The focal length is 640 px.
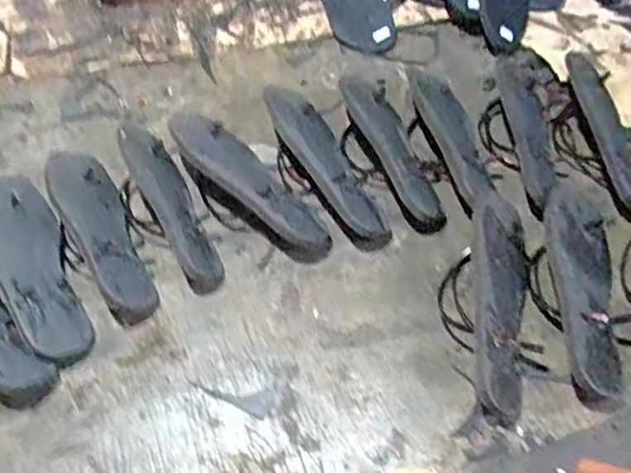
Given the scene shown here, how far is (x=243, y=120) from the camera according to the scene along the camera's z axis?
89.1cm

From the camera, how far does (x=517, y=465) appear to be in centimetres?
60.5

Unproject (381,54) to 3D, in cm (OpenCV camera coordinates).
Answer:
(9.6, -26.7, 94.2)

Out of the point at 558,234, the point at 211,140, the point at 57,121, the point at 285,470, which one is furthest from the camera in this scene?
the point at 57,121

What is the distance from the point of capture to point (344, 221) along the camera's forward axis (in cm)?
74.4

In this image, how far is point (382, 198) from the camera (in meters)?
0.79

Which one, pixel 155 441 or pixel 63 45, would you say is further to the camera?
pixel 63 45

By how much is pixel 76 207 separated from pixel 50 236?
5.6 centimetres

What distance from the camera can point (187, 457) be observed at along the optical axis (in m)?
0.62

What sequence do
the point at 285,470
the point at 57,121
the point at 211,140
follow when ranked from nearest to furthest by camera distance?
the point at 285,470 → the point at 211,140 → the point at 57,121

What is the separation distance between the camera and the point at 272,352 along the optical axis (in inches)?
26.78

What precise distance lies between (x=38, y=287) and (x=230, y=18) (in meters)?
0.53

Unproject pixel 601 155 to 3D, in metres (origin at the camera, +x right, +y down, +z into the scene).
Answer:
(0.351, -0.099, 0.789)

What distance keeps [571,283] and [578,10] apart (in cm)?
50.7

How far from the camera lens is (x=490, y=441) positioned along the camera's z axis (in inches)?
24.35

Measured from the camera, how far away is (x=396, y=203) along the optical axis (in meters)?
0.78

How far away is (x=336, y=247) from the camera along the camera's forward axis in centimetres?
75.5

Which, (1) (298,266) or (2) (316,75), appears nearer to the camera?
(1) (298,266)

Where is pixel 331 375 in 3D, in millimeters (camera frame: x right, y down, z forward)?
(17, 144, 666)

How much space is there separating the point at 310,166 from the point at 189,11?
1.356ft

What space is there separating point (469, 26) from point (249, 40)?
331mm

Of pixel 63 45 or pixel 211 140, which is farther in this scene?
pixel 63 45

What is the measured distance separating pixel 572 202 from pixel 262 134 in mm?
402
